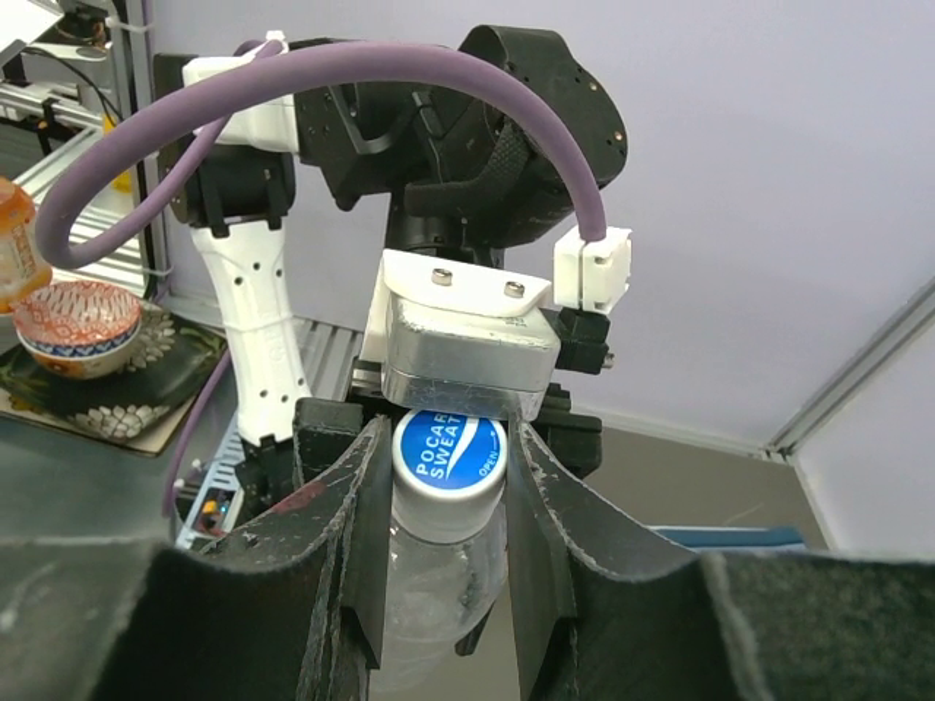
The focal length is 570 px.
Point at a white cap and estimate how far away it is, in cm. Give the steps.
Pixel: (449, 456)
Opposite edges: (449, 415), (449, 542)
Size in pixels = 542 - 415 = 127 px
Real size: about 3.2 cm
Depth = focal length * real size / size in pixels = 570 * 3.2 / 127 = 14.4 cm
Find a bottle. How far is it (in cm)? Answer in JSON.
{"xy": [446, 576], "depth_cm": 15.7}
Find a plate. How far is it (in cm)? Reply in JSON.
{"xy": [177, 354], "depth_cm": 70.0}
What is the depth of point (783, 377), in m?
0.88
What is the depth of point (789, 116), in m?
0.62
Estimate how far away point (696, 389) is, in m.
0.91
